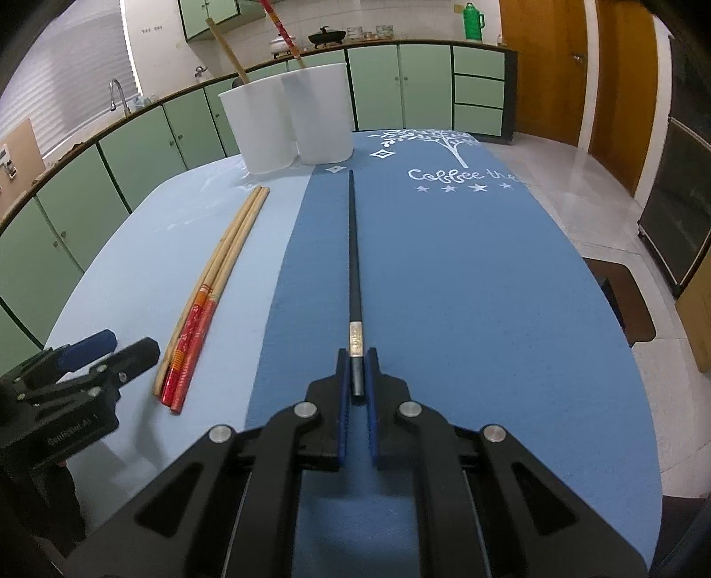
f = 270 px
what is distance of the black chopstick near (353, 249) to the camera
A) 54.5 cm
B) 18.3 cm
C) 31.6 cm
B

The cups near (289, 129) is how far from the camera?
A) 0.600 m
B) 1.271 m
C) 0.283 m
C

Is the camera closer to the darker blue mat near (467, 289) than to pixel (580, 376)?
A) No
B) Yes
A

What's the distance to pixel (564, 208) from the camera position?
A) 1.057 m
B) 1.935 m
A

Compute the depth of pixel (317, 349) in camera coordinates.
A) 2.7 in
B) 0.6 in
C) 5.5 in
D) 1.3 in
C

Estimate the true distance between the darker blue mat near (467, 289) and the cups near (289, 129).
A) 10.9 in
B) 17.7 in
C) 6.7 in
A

